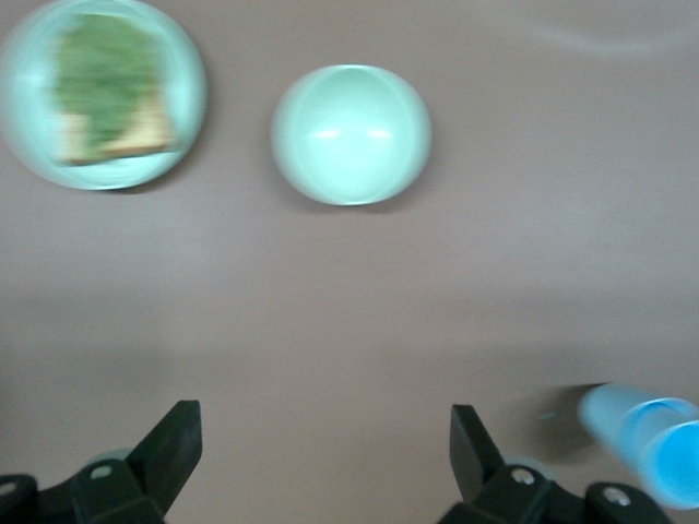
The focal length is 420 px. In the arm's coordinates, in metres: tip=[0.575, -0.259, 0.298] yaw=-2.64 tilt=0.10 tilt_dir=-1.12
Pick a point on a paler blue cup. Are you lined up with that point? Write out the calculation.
Paler blue cup: at (647, 428)
Going straight down, the gripper lands at: (343, 326)
Gap right in the picture ≈ 0.265 m
Gap up in the picture ≈ -0.080 m
Picture right, in the arm's axes = (cos(yaw), sin(yaw)) = (cos(-2.64), sin(-2.64)) = (-0.877, -0.481)
Picture up, in the arm's axes = (-sin(yaw), cos(yaw)) = (0.481, -0.877)
Move = gap right × picture right + gap up × picture up = 0.265 × (-0.877, -0.481) + (-0.080) × (0.481, -0.877) = (-0.271, -0.057) m
Target = tip + move = (0.575, -0.259) + (-0.271, -0.057) = (0.304, -0.316) m
Length of the move = √((-0.271)² + (-0.057)²) = 0.277 m
Lined up (within 0.02 m)? 0.277 ≥ 0.02, so no
